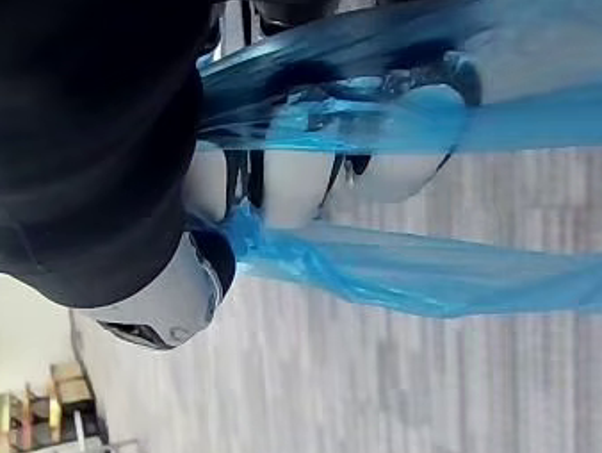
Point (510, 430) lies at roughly 93.0 cm from the camera.
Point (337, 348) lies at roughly 134.6 cm from the camera.
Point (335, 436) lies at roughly 139.8 cm from the camera.
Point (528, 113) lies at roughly 16.1 cm from the camera.
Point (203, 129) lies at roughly 10.6 cm from the camera.
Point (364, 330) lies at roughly 123.9 cm from the camera.
